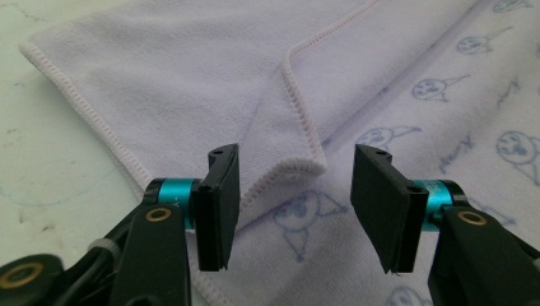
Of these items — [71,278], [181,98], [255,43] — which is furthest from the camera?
[255,43]

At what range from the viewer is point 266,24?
0.191 m

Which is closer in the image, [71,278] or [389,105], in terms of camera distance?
[71,278]

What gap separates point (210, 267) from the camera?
0.074 m

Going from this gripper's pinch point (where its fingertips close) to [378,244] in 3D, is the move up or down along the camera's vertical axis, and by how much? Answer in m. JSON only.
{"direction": "down", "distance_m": 0.020}

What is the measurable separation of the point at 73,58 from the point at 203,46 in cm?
7.7

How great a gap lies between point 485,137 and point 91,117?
0.213 metres

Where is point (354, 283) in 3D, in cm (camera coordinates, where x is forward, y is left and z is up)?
(11.4, -3.5, -5.4)

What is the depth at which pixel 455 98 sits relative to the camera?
0.161 metres

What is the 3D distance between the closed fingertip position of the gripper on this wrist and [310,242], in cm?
3.4

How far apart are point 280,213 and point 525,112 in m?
0.154

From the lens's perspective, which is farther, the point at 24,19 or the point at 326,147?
the point at 24,19

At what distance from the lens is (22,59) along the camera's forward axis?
0.577 feet

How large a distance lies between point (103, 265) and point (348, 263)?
9.4cm

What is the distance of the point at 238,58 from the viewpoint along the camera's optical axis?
0.578 ft

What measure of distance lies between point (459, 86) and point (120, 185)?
19.8 cm

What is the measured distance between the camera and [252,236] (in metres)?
0.115

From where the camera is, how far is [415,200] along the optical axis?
0.221 feet

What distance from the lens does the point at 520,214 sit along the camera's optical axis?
0.128m

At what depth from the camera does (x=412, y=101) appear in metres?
0.160

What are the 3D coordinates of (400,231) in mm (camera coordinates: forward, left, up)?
(70, -33, -20)

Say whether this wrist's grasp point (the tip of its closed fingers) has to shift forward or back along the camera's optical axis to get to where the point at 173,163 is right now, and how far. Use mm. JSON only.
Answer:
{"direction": "forward", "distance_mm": 24}

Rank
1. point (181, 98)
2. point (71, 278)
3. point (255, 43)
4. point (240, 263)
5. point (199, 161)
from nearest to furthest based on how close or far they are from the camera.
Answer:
point (71, 278)
point (240, 263)
point (199, 161)
point (181, 98)
point (255, 43)

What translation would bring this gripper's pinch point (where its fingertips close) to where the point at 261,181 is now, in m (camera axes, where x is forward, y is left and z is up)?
(-0.013, 0.013, -0.003)

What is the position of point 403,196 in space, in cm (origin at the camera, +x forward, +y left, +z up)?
(6.9, -3.3, -1.1)

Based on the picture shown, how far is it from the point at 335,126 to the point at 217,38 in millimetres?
102

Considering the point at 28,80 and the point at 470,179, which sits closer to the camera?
the point at 470,179
